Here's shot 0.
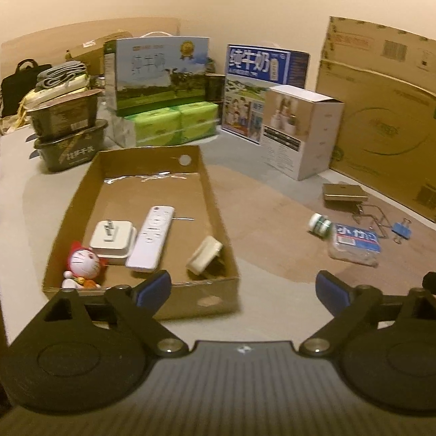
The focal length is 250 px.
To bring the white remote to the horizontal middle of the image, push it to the right.
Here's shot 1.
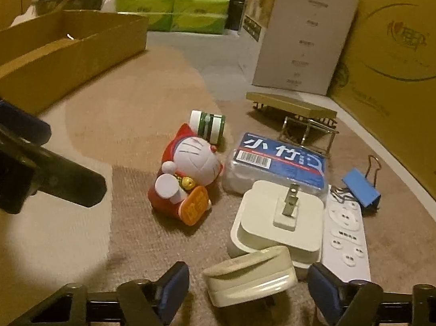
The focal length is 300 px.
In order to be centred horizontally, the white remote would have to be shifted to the left.
